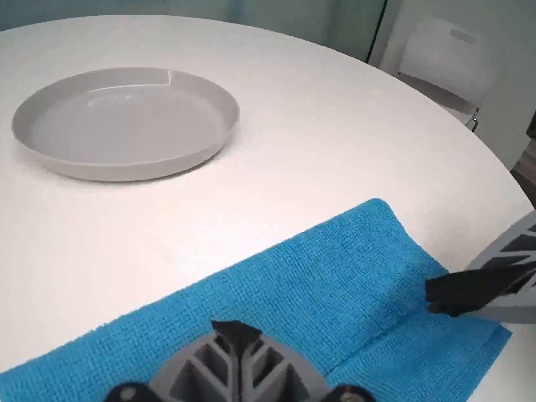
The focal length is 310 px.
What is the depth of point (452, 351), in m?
0.144
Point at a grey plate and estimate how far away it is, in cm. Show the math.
Pixel: (118, 124)
Edges: (12, 124), (235, 124)
Apparent size = 235 - 12 = 223 px
Real size ≈ 17.9 cm
Depth = focal length * real size / apparent size = 310 * 17.9 / 223 = 24.9 cm
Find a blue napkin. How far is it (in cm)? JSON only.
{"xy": [335, 291], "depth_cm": 16.7}
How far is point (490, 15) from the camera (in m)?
1.147
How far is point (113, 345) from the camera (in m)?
0.129
